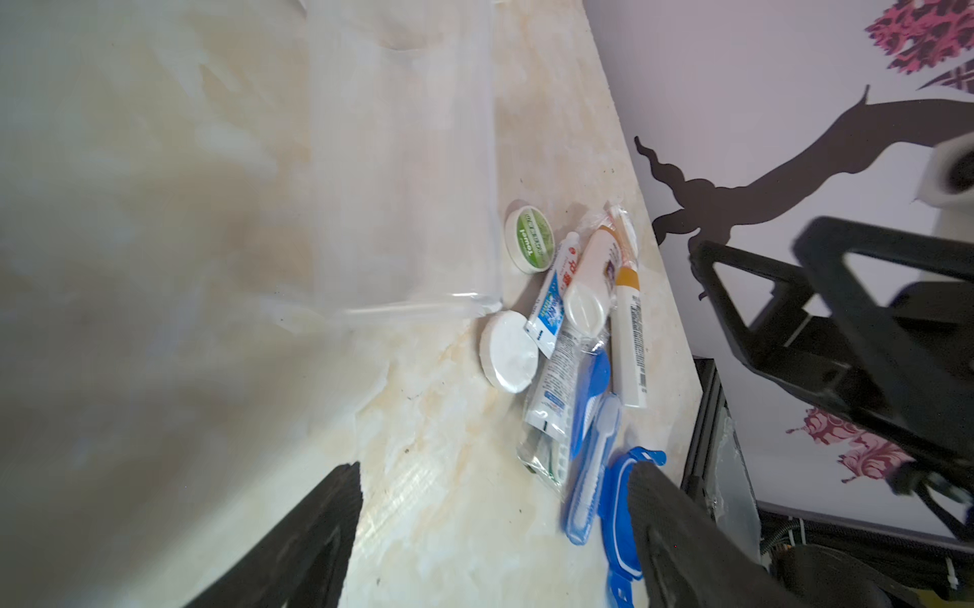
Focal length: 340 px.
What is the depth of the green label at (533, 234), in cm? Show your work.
Real size ≈ 4.2 cm
Endpoints: (527, 210), (543, 267)
Apparent size = √((543 − 527)² + (267 − 210)²) = 59 px
Distance = focal length × real size / apparent size = 340 × 4.2 / 59 = 24.2 cm
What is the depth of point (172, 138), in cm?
11.4
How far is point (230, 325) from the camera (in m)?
0.118
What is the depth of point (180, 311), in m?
0.109
